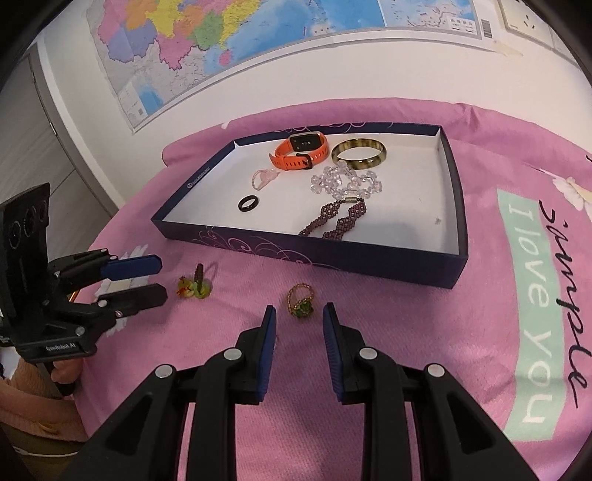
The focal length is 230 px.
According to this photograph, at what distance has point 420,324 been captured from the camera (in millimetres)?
109

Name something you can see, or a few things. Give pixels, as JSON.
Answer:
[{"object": "glossy bangle", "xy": [359, 153]}, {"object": "beaded wire ring", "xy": [300, 301]}, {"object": "orange strap watch", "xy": [299, 151]}]

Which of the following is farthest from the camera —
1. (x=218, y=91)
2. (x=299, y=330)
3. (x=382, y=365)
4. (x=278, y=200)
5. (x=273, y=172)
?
(x=218, y=91)

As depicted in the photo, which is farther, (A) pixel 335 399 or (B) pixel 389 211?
(B) pixel 389 211

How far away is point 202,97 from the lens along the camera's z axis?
37.1cm

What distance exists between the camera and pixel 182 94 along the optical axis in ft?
1.23

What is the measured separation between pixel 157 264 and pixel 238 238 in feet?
0.27

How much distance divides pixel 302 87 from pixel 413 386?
1.302 ft

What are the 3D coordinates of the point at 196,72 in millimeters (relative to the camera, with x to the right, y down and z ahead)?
(-208, -379, 318)

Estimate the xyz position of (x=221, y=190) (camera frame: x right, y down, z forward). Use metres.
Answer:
(-0.097, -0.085, 0.272)

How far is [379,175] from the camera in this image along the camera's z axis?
19.9 cm

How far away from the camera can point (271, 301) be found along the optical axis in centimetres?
14.9

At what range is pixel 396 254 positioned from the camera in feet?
0.37

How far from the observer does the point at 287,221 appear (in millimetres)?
194

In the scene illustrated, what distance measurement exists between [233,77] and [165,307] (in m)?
0.40

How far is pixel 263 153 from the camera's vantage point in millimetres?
305

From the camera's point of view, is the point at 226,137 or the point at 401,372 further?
the point at 226,137

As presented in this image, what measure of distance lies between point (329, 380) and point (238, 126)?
1.450 ft
